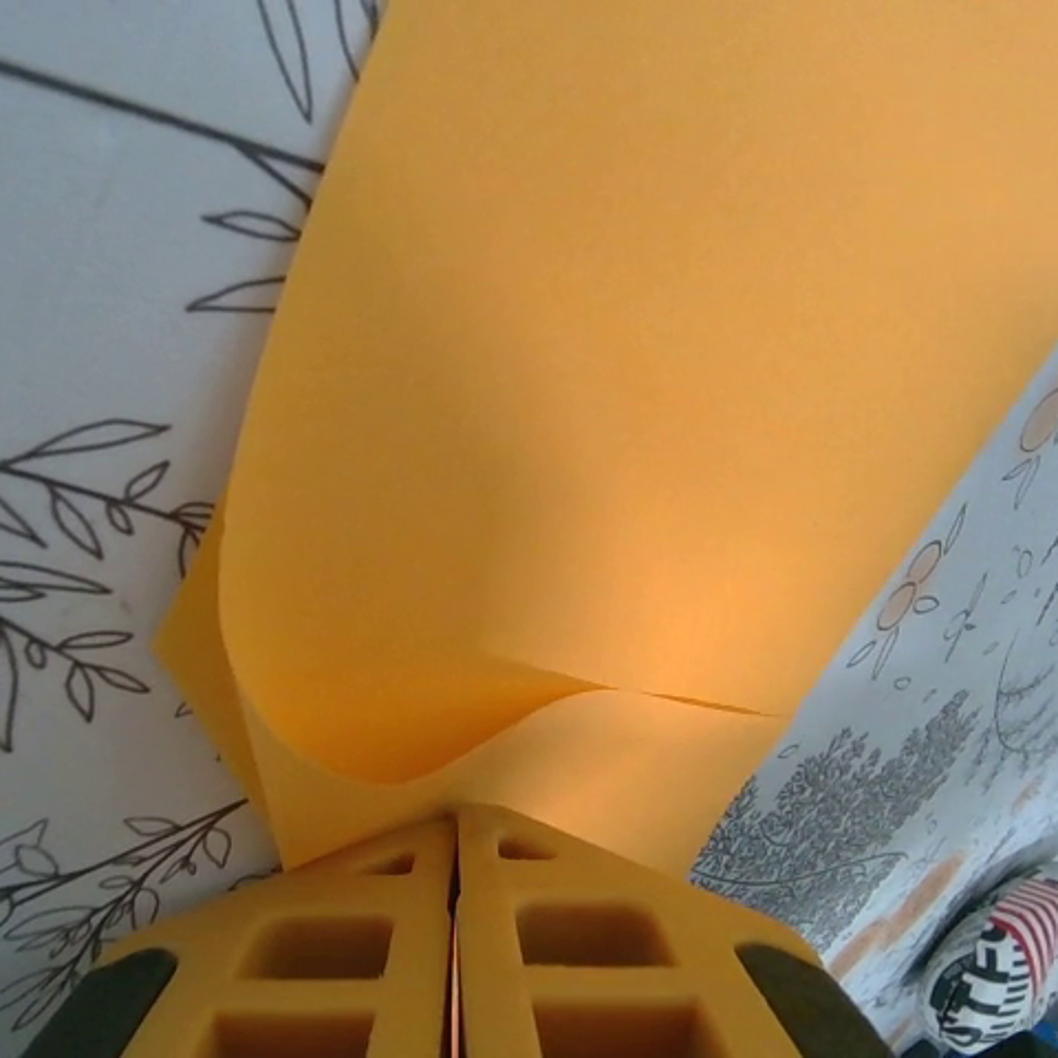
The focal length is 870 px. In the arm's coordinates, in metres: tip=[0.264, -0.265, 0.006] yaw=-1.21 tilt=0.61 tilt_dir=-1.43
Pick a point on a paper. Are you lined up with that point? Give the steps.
Paper: pixel (664, 375)
Spot straight below the gripper: (446, 846)
Error right in the picture ≈ 0.022 m
Error up in the picture ≈ 0.049 m
Picture right, in the arm's axes = (cos(yaw), sin(yaw)) = (cos(-1.21), sin(-1.21)) = (0.353, -0.936)
Picture up, in the arm's axes = (-sin(yaw), cos(yaw)) = (0.936, 0.353)
Move = error right × picture right + error up × picture up = 0.022 × (0.353, -0.936) + 0.049 × (0.936, 0.353) = (0.054, -0.003) m
Target = tip + move = (0.264, -0.265) + (0.054, -0.003) = (0.318, -0.268) m
Length of the move = √(0.054² + (-0.003)²) = 0.054 m
Lined up (within 0.02 m)? 0.054 ≥ 0.02, so no
